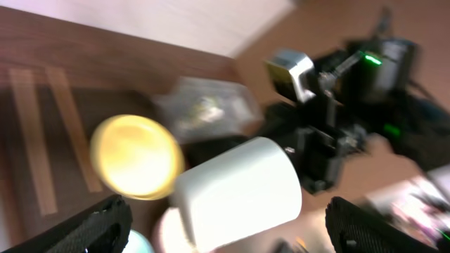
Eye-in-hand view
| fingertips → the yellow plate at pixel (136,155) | 0.423 m |
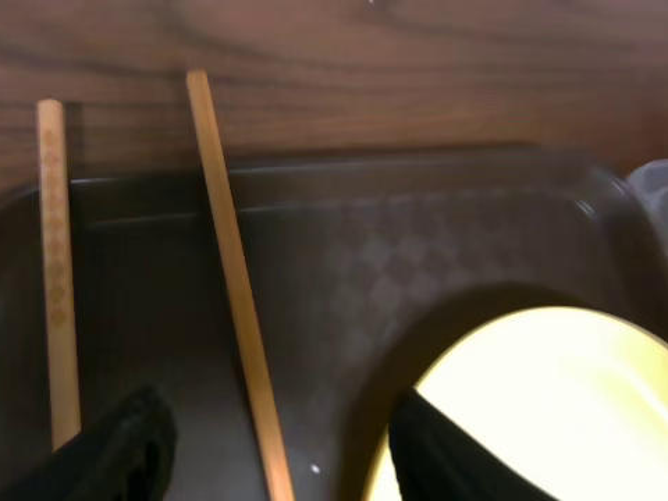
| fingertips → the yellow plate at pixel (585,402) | 0.158 m |
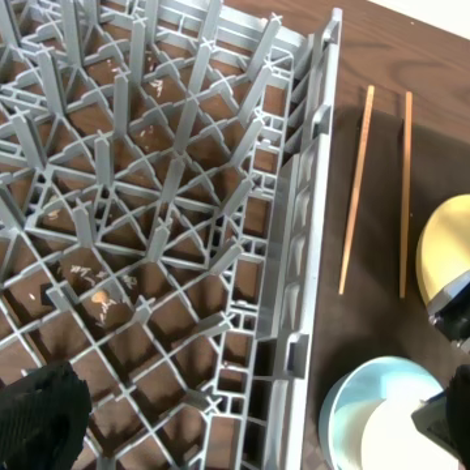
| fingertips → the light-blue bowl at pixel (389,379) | 0.301 m |
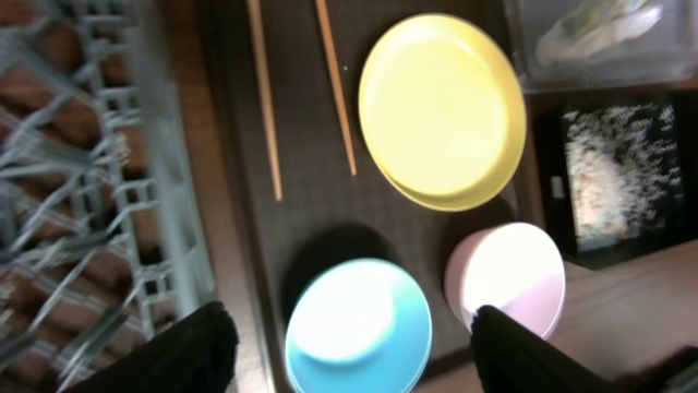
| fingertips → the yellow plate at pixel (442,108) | 0.296 m |
